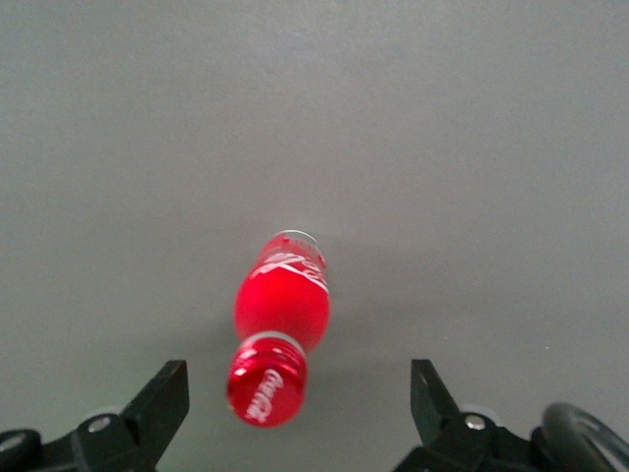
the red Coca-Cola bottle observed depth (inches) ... 6
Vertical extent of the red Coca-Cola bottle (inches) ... 8
